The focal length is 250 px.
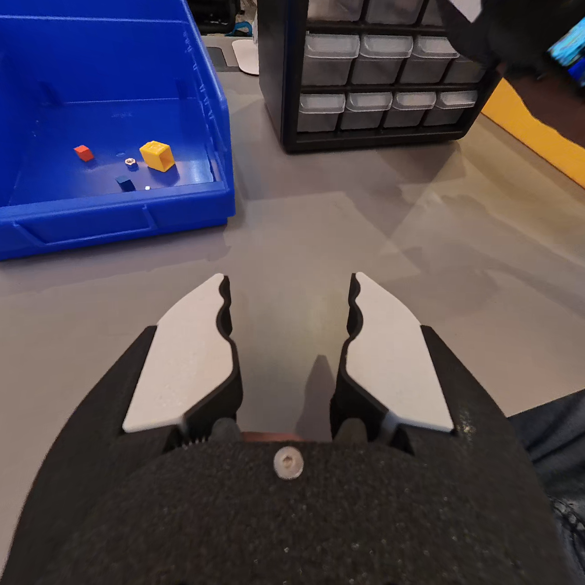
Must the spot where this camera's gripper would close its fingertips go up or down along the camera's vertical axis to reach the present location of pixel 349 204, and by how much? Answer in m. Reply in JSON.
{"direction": "up", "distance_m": 0.087}

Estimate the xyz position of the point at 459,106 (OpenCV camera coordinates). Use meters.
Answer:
(0.207, -0.232, 0.306)

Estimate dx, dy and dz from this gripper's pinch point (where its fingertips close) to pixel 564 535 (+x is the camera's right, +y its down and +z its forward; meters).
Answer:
(0.230, 0.213, 0.063)

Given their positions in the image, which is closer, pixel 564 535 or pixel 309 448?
pixel 309 448

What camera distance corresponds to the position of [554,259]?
249 millimetres

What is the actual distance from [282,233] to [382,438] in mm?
199

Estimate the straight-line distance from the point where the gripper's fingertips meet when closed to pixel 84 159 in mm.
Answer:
280

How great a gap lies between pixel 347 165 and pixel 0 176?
1.143 feet

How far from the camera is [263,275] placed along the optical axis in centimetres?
21.0

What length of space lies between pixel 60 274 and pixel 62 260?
15mm

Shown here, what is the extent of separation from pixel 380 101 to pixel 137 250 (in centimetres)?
30.6

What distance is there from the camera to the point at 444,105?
11.86 inches

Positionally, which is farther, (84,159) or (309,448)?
(84,159)

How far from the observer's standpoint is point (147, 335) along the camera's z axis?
3.35 inches

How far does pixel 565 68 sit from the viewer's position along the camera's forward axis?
124mm

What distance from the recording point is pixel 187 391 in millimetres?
67

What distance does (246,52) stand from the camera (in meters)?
0.461

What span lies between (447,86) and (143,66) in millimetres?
379

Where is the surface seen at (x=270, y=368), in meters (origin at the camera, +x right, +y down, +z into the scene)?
(-0.016, 0.053, 0.170)

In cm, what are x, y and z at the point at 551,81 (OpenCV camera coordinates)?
(17.3, -14.1, 16.4)

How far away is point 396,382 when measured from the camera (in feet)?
0.227

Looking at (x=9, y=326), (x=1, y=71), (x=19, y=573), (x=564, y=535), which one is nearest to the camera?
(x=19, y=573)

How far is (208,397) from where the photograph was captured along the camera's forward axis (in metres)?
0.065

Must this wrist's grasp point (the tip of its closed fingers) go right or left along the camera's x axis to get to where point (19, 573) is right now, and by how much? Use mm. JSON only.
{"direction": "left", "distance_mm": 43}

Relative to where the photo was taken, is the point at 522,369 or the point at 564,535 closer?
the point at 522,369

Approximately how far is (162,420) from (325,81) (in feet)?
1.077

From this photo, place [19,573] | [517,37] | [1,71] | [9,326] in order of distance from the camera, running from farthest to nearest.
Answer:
[1,71]
[9,326]
[517,37]
[19,573]
